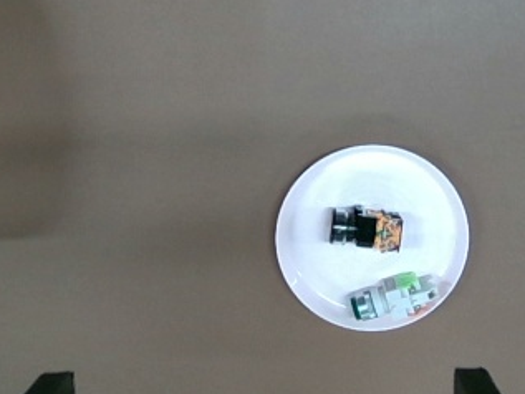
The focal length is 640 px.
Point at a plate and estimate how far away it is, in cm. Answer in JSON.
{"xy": [386, 177], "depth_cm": 61.6}
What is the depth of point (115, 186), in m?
0.63
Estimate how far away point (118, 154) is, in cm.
62.5
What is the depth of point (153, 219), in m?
0.63
